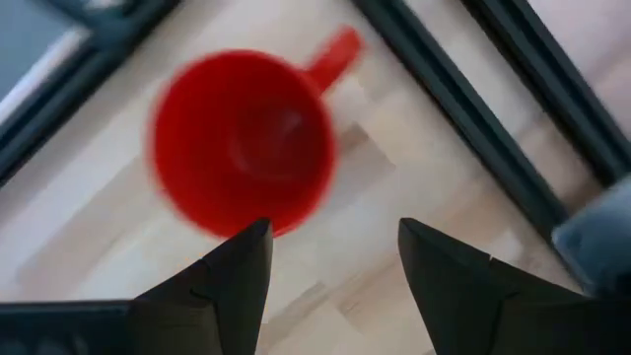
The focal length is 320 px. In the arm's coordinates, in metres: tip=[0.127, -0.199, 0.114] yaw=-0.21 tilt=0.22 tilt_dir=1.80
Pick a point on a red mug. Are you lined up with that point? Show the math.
Red mug: pixel (244, 151)
Where the gripper would land: (346, 174)
Offset right in the picture: about -0.069 m
Offset up in the picture: about 0.018 m
Picture right, in the arm's axes = (cos(yaw), sin(yaw)) = (cos(-0.21), sin(-0.21)) = (0.978, -0.208)
Picture up, in the arm's axes = (-sin(yaw), cos(yaw)) = (0.208, 0.978)
Move = offset right * picture right + offset up * picture up = -0.069 * (0.978, -0.208) + 0.018 * (0.208, 0.978) = (-0.064, 0.032) m
Goal = tip + move = (0.127, -0.199) + (-0.064, 0.032) = (0.063, -0.167) m
Distance to move = sqrt((-0.064)^2 + 0.032^2) = 0.072 m
Lined up (within 0.02 m)? 0.072 >= 0.02, so no
